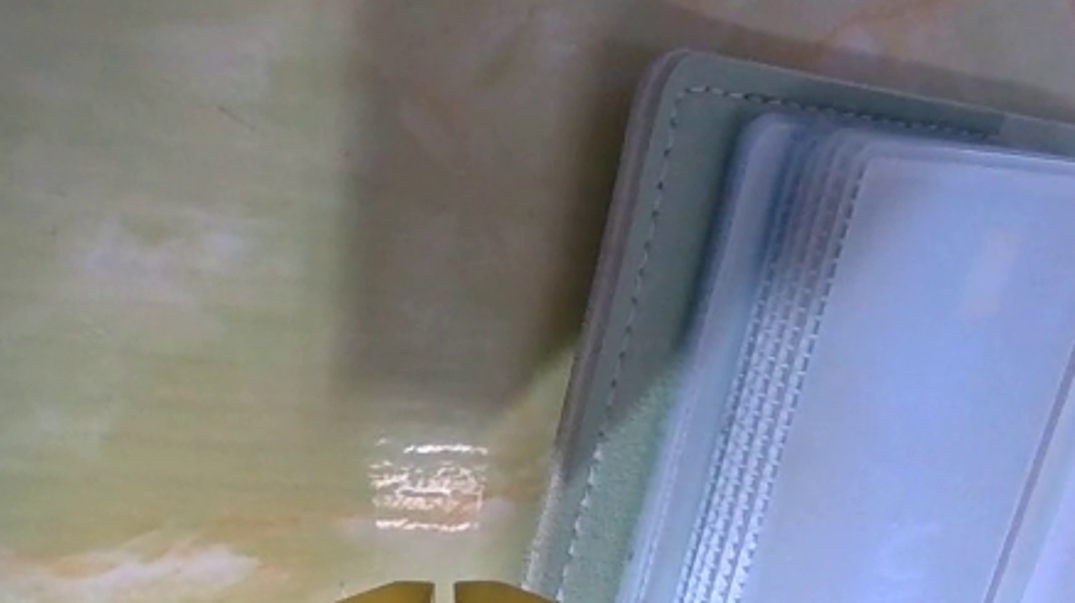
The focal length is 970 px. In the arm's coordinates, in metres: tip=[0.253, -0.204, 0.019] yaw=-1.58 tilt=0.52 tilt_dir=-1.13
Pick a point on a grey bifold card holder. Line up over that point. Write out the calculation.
Grey bifold card holder: pixel (889, 441)
Where the gripper would land: (407, 526)
Offset right in the picture ≈ 0.056 m
Offset up in the picture ≈ 0.004 m
Picture right, in the arm's axes = (cos(yaw), sin(yaw)) = (cos(-1.58), sin(-1.58)) = (-0.009, -1.000)
Picture up, in the arm's axes = (-sin(yaw), cos(yaw)) = (1.000, -0.009)
Move = offset right · picture right + offset up · picture up = 0.056 · (-0.009, -1.000) + 0.004 · (1.000, -0.009) = (0.003, -0.056) m
Target = tip + move = (0.253, -0.204) + (0.003, -0.056) = (0.256, -0.260) m
Length of the move = √(0.003² + (-0.056)²) = 0.056 m
Already lined up (within 0.02 m)? 0.056 ≥ 0.02, so no
